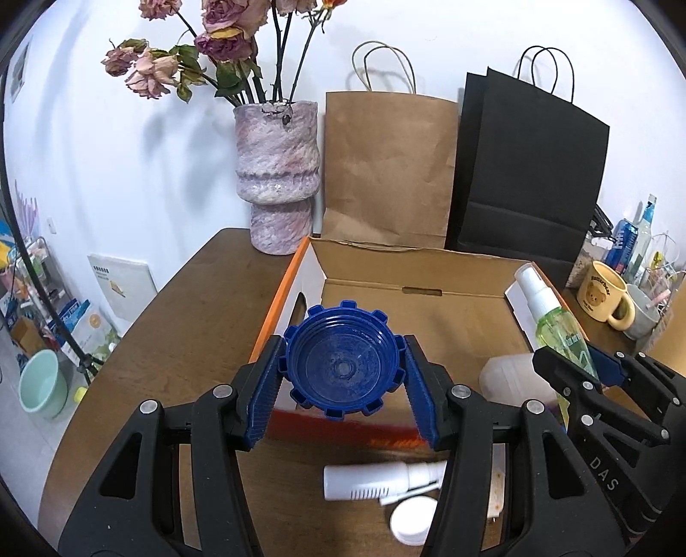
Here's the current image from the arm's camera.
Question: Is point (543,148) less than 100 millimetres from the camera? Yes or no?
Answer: no

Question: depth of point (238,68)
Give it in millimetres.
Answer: about 246 millimetres

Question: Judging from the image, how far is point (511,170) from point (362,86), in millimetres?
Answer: about 263 millimetres

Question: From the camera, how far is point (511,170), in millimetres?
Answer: about 293 millimetres

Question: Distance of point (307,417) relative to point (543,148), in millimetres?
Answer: about 424 millimetres

